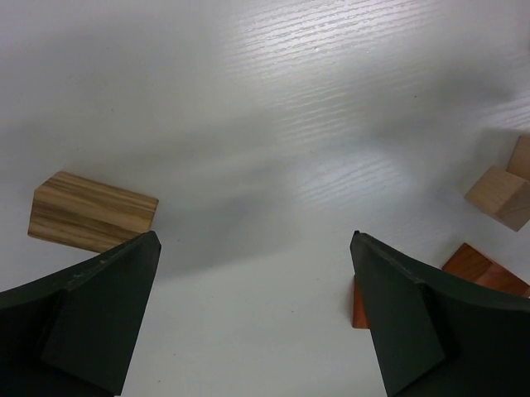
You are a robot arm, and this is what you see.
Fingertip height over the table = 2.7 inches
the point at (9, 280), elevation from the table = 0.0 inches
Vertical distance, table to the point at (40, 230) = 1.2 inches
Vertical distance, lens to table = 7.7 inches
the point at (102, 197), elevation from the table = 0.7 inches
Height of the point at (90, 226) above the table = 1.2 inches
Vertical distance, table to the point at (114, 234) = 1.2 inches
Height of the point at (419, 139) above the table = 0.0 inches
